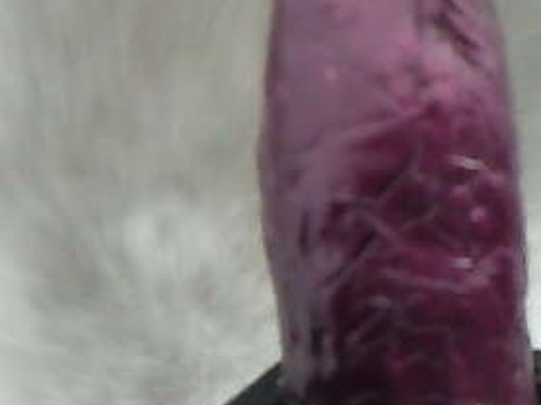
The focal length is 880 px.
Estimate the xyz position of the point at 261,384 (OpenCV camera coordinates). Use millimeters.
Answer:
(-1, 24, 119)

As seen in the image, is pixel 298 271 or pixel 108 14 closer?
pixel 298 271

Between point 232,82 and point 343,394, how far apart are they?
8.7 centimetres

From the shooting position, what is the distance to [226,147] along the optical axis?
0.17 meters

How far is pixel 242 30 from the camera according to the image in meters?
0.17

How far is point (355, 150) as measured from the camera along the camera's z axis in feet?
0.30

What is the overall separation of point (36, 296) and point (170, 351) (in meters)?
0.03

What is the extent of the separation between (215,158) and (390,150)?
82mm

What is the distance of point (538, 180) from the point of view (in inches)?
6.81

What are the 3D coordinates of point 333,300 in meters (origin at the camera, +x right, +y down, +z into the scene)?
(0.007, 0.010, 0.094)

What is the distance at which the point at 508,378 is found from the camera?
9.3cm

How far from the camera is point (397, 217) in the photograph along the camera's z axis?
3.58 inches

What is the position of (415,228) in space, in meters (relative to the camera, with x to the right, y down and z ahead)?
(0.015, 0.003, 0.090)

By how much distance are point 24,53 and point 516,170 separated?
0.10 metres

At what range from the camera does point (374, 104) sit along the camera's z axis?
0.301 feet

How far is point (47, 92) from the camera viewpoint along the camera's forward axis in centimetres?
16.7

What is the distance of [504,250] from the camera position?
92mm

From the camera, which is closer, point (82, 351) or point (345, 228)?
point (345, 228)

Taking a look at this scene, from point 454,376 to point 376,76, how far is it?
0.03 m

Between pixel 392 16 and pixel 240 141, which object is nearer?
pixel 392 16
